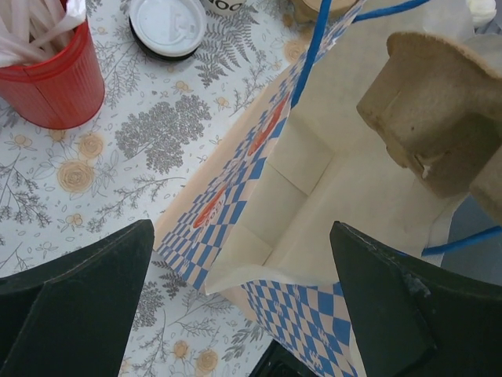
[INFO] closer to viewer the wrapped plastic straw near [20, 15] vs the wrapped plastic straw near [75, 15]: the wrapped plastic straw near [75, 15]
